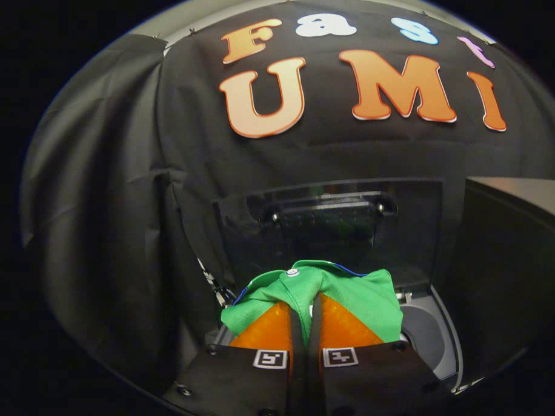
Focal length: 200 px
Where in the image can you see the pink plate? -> not visible
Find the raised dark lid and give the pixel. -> [331, 224]
